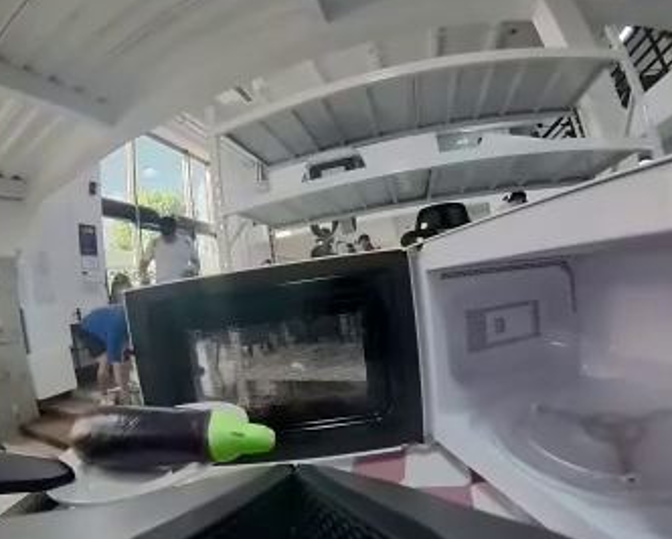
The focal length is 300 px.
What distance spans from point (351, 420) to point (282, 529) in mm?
269

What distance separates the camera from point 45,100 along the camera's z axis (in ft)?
5.065

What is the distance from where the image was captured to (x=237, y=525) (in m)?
0.063

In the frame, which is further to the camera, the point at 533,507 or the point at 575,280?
the point at 575,280

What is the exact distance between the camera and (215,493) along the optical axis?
2.76 inches

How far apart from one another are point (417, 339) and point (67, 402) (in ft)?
11.766

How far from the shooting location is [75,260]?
3019 mm

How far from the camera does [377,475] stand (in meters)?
0.296

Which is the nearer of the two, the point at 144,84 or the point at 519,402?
the point at 519,402

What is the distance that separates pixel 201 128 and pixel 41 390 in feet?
16.983

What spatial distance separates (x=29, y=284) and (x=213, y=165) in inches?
113.50

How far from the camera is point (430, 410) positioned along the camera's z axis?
33.0cm

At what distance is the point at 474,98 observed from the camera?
4.632 ft

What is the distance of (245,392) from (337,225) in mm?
1590

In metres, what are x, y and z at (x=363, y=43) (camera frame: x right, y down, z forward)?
(0.212, -1.504, 1.866)

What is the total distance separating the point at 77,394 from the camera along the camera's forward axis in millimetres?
2379

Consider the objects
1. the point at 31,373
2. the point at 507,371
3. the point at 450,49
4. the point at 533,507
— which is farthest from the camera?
the point at 450,49

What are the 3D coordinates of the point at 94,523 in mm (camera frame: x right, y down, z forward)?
(-57, 60, 44)

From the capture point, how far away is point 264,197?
132.4cm

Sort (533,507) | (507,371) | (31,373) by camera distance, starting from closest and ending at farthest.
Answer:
(533,507) → (507,371) → (31,373)

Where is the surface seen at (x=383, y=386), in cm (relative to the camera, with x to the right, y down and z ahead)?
(5.8, 13.4, 33.9)

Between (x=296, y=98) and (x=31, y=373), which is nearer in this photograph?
(x=296, y=98)

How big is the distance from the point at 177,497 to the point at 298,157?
1.988 meters
